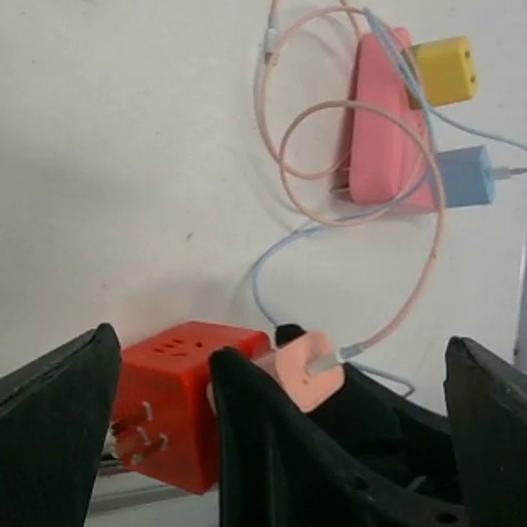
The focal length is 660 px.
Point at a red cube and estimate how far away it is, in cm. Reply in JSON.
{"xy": [175, 401], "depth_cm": 27.1}
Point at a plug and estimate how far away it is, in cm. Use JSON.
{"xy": [311, 366], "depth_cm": 28.5}
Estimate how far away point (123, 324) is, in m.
0.324
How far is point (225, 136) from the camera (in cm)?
37.5
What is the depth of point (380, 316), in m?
0.526
